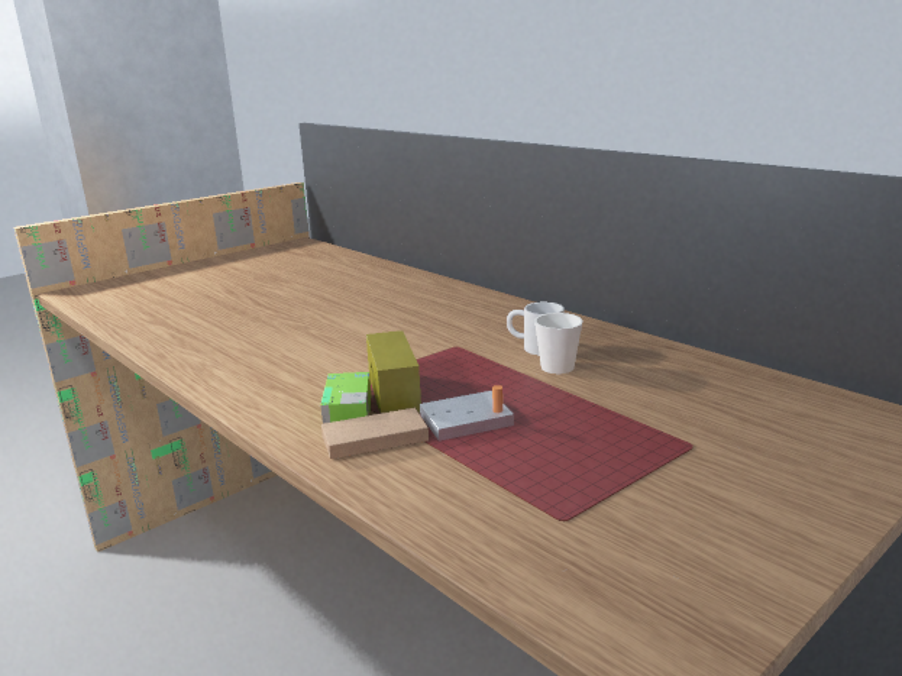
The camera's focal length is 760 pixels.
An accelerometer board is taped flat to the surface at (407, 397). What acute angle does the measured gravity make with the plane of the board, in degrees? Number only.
0
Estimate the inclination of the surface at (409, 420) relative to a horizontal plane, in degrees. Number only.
0
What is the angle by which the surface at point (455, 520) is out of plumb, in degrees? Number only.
90
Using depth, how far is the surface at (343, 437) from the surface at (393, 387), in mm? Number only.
121
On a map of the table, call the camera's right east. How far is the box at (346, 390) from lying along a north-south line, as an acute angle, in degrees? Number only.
2
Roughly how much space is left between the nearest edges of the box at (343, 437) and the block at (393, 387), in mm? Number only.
20
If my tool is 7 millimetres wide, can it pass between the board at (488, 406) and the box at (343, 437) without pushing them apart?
Yes.
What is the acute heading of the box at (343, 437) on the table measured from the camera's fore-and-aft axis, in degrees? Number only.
73
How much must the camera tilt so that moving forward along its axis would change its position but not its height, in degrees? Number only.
21
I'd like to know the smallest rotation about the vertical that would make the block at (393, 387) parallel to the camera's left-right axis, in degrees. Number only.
78
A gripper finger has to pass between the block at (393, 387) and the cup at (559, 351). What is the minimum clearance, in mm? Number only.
215
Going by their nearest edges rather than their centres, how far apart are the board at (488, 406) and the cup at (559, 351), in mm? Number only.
144
